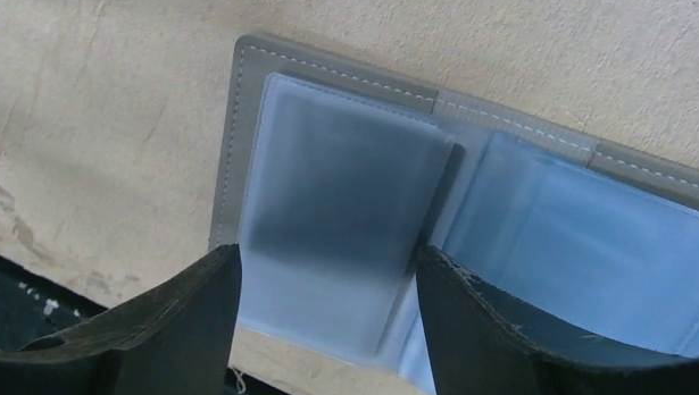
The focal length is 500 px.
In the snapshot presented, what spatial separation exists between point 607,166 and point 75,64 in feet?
0.561

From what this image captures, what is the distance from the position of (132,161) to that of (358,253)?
0.299 feet

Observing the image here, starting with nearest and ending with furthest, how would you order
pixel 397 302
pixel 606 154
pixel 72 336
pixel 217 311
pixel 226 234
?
pixel 72 336 < pixel 217 311 < pixel 606 154 < pixel 397 302 < pixel 226 234

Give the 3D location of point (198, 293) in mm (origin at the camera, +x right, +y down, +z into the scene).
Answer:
(-31, 19, 99)

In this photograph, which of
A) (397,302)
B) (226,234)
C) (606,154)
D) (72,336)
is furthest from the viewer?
(226,234)

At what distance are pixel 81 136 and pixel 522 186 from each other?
15.4 cm

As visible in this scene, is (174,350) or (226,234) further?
(226,234)

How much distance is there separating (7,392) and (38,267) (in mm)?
208

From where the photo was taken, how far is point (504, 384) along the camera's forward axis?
0.070 meters

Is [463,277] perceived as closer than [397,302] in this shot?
Yes

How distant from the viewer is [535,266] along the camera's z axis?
0.462 feet

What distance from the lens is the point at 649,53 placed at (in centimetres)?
12.0

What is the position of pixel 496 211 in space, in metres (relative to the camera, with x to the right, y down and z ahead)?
(0.041, 0.004, 0.139)

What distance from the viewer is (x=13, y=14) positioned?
0.536 feet

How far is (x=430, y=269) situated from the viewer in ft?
0.405

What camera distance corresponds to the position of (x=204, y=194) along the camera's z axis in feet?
0.574

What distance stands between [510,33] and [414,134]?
3.5 centimetres

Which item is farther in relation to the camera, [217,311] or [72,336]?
[217,311]

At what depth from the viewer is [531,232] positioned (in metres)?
0.137

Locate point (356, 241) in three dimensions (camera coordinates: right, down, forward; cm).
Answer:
(0.2, 1.3, 15.0)

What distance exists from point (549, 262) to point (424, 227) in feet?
0.116

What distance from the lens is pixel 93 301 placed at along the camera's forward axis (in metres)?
0.219

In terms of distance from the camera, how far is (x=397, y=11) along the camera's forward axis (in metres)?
0.131
